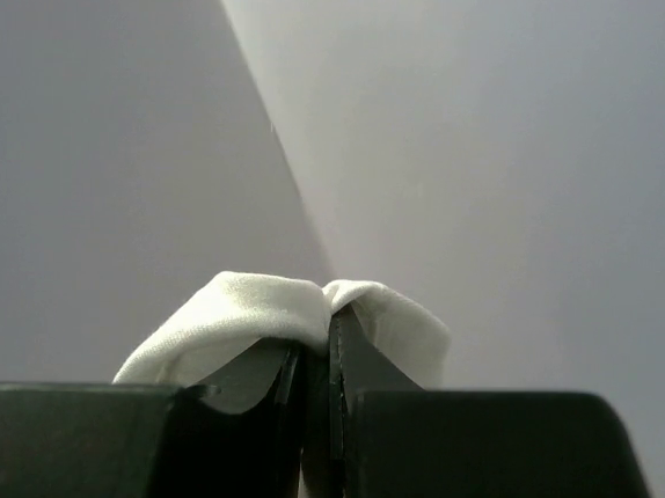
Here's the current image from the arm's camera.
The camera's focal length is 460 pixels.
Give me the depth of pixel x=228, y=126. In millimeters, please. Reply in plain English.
Pixel x=228, y=126 is at a depth of 426 millimeters.
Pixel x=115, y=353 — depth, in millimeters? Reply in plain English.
The distance between the lens and pixel x=115, y=353 is 365 millimeters.
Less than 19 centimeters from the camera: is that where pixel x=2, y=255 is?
No
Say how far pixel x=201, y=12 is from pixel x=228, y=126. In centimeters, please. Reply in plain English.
distance from pixel x=201, y=12 to pixel x=228, y=126 is roughly 11.8 centimeters
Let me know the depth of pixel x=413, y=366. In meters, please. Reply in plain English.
From where the picture was taken, pixel x=413, y=366 is about 0.144 meters away.
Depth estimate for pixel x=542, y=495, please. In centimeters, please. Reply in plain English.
The camera sees pixel x=542, y=495 at a depth of 2.9 centimeters.
